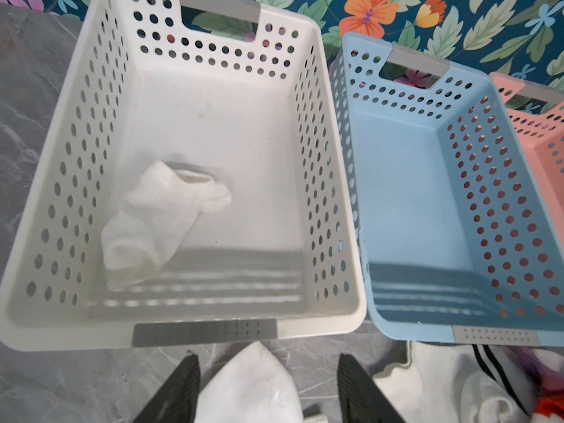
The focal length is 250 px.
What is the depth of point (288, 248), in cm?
25.7
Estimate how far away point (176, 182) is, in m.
0.217
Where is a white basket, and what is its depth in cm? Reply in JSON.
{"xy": [261, 276], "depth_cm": 24.2}
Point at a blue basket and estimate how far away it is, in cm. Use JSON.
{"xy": [468, 271], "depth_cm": 30.3}
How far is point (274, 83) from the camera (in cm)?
31.9
